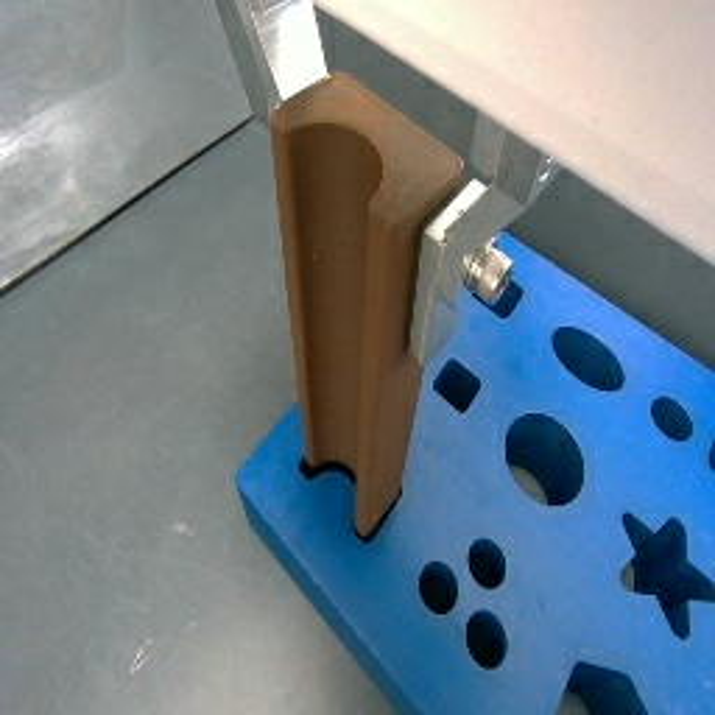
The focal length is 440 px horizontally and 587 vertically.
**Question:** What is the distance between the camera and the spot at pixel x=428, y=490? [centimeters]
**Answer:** 23.1

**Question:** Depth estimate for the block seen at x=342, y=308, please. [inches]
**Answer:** 6.5

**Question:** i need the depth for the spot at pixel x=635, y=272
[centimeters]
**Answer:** 29.6

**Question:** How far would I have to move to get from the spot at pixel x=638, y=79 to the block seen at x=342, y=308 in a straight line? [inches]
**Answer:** 4.5

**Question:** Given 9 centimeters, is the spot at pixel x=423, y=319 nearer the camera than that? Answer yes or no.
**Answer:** no

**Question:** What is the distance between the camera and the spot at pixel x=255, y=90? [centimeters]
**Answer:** 46.6

